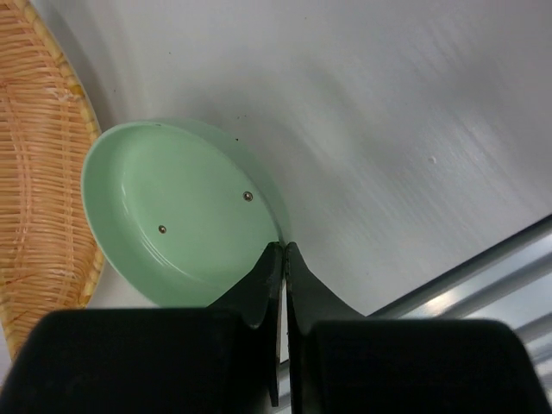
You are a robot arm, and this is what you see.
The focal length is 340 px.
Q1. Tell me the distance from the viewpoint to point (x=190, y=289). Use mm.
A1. Around 187 mm.

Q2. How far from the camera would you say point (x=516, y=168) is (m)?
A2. The depth is 0.172 m.

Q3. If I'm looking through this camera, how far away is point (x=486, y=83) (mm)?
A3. Looks like 167 mm.

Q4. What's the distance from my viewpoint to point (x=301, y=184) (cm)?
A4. Somewhere near 20.3 cm.

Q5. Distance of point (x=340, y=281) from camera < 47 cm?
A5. Yes

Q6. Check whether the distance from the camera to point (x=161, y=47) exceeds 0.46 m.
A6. No

